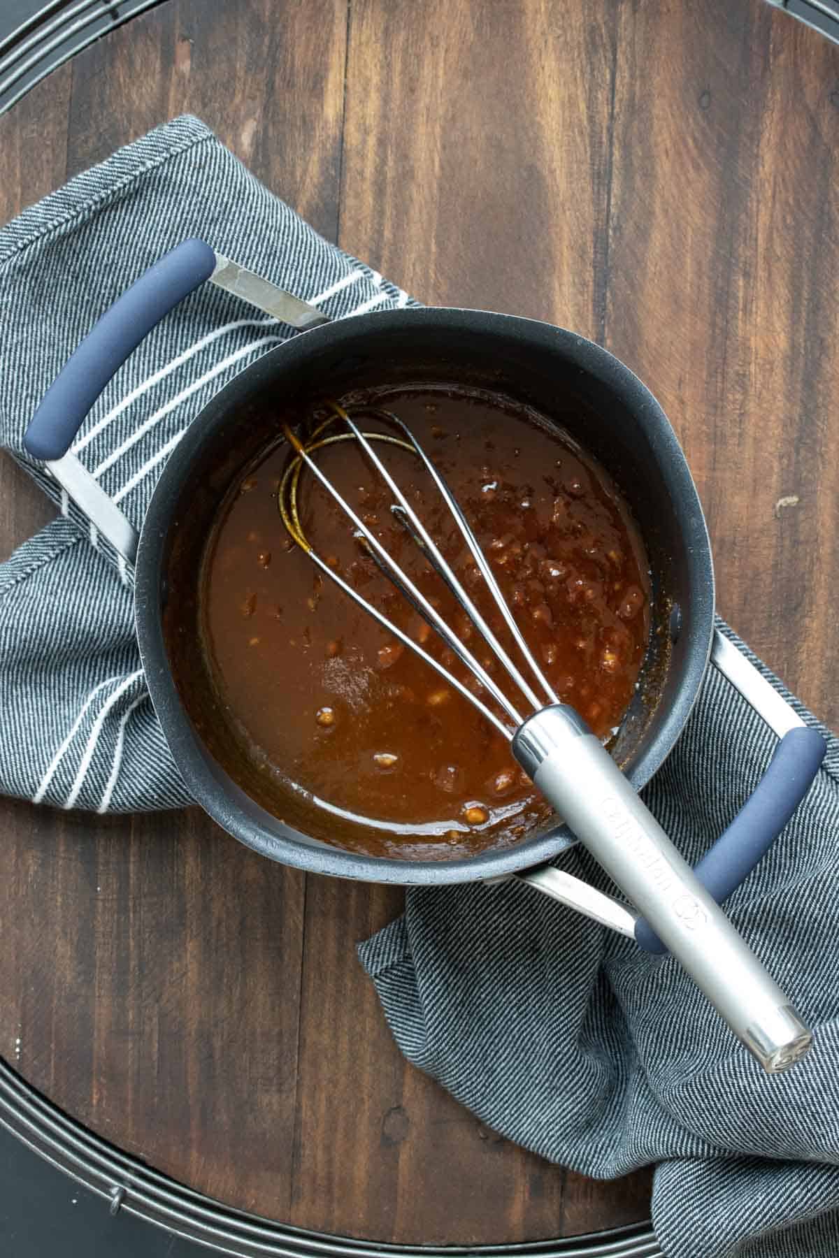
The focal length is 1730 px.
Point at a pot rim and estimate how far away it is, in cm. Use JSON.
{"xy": [165, 685], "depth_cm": 59.1}
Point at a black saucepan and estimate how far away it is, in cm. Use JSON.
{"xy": [409, 360], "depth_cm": 63.4}
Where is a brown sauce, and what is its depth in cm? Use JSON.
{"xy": [373, 683], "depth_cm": 62.8}
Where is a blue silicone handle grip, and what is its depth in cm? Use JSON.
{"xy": [115, 345], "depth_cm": 56.1}
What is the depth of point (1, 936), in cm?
68.2
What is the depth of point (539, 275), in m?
0.672
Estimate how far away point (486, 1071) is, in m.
0.680
